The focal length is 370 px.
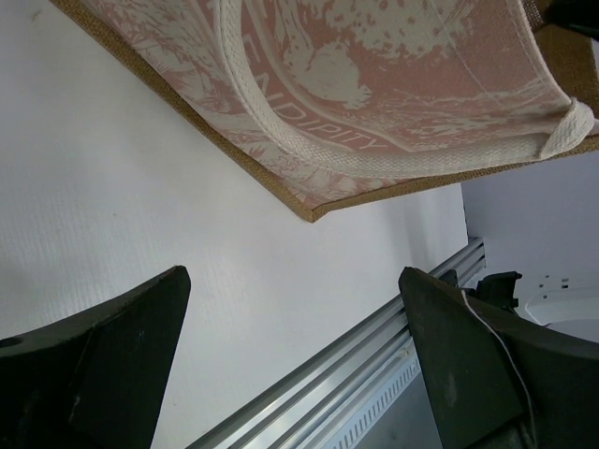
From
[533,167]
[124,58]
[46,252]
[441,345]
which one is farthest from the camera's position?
[533,167]

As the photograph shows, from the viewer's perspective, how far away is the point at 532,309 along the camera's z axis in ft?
1.64

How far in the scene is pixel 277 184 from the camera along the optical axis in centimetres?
37.0

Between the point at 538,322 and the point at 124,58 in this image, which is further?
the point at 538,322

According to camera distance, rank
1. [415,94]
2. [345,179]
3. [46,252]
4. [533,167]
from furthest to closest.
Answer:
[533,167] → [345,179] → [46,252] → [415,94]

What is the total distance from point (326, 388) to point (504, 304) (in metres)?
0.30

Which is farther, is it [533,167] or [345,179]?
[533,167]

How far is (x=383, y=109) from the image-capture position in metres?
0.19

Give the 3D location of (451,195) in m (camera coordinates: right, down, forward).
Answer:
(0.309, -0.066, 0.745)

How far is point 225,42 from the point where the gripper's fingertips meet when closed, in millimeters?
110

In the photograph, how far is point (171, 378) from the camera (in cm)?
28.9

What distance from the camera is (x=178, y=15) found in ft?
0.69

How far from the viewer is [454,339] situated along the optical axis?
0.10 m

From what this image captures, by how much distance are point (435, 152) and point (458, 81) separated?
6.3 centimetres

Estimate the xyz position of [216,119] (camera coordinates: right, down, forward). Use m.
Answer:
(-0.064, -0.083, 0.278)

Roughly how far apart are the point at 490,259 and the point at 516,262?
0.05 metres

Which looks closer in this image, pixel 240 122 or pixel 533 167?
pixel 240 122

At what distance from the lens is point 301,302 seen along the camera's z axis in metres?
0.40

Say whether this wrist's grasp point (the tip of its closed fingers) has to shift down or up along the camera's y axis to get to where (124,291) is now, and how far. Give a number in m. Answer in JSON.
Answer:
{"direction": "down", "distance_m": 0.027}

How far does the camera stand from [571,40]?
0.759 feet

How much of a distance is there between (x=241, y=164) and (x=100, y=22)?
0.15 meters

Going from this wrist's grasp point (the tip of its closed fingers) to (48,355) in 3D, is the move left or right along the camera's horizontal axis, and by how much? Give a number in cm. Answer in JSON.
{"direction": "left", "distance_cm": 4.3}

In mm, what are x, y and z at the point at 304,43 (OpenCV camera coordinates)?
(2, -87, 171)

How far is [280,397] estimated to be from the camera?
0.37m

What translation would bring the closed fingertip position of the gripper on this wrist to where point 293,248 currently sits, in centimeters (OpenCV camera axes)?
(-0.6, 0.3, 25.0)

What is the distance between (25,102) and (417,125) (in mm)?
241
